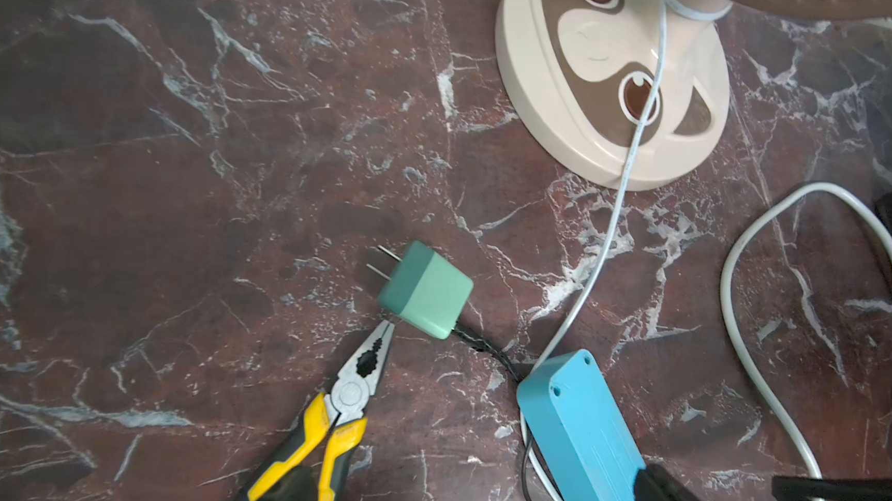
1. If a robot asked for the leftmost of the pale-green plug adapter and the light-blue power strip picked the pale-green plug adapter, did it make a mistake? Return JSON.
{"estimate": "no"}
2. If you cut the photo vertically between the light-blue power strip and the pale-green plug adapter, would the pale-green plug adapter be on the right-hand piece? Return JSON.
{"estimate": "no"}
